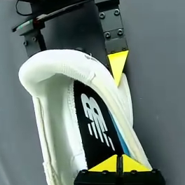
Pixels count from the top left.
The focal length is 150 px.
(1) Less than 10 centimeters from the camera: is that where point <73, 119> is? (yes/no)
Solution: No.
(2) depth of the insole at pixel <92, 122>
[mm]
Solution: 136 millimeters.
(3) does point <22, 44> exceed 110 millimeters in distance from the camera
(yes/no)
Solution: Yes.
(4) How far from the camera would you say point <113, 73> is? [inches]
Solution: 6 inches.
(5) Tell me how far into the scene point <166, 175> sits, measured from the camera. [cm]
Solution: 16 centimeters.
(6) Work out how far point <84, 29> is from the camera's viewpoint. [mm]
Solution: 204 millimeters.
